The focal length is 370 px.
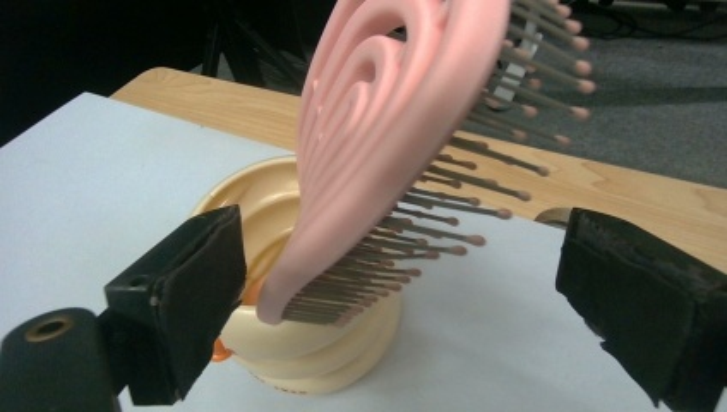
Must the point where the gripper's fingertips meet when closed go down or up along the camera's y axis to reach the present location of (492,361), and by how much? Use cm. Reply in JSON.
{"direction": "down", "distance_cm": 7.9}

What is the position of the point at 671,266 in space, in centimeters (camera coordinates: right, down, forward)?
(5.4, 1.1, 6.5)

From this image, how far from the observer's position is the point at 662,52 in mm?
1380

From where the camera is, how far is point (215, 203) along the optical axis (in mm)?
179

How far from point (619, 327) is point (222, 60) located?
5.203 ft

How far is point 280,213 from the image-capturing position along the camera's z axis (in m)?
0.195

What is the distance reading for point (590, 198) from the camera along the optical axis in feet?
0.967

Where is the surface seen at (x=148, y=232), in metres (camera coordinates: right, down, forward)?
(-0.172, 0.021, 0.297)

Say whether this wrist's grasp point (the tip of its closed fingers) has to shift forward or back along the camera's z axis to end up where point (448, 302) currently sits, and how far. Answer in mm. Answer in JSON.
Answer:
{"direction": "forward", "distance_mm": 120}

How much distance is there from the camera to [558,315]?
220 mm

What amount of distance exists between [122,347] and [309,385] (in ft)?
0.460

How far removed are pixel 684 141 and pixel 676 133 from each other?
1.51 inches

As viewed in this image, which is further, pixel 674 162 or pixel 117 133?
pixel 674 162

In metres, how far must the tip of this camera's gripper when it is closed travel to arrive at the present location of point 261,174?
0.097

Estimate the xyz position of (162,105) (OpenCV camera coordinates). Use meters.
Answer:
(-0.241, -0.122, 0.446)

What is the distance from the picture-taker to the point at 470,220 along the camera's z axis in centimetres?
26.9

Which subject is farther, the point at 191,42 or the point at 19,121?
the point at 191,42

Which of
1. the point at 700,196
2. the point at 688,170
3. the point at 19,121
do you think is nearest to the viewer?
the point at 700,196

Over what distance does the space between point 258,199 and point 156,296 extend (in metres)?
0.132

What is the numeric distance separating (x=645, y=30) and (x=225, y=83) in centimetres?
170.9

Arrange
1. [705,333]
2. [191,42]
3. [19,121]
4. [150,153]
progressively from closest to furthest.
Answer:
[705,333] < [150,153] < [19,121] < [191,42]

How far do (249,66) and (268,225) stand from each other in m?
1.386

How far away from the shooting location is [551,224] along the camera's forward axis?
281mm

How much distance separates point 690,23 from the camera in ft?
4.697

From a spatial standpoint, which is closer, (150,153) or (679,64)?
(150,153)

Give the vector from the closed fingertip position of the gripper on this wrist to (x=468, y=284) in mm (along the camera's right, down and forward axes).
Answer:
(60, 41, 126)

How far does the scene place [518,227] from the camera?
0.855 ft
